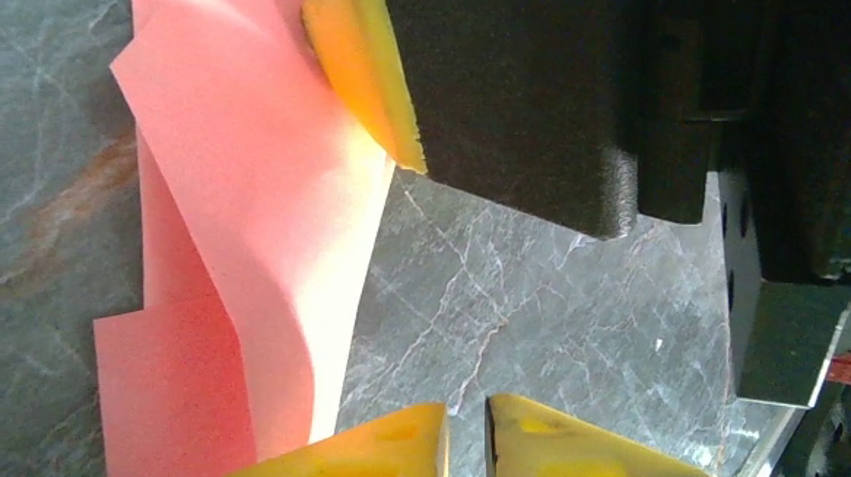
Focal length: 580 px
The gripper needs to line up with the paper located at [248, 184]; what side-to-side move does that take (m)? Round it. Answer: left by 0.04
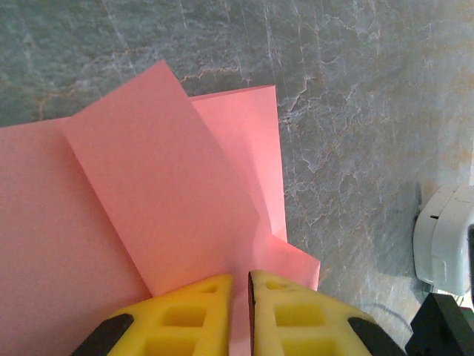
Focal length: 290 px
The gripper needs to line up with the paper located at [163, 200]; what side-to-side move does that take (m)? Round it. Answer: left by 0.02
